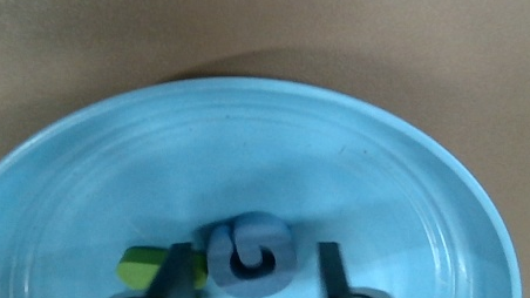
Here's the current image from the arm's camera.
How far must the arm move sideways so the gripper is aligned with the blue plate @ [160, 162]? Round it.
3 cm to the left.
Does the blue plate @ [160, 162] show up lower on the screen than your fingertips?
No.
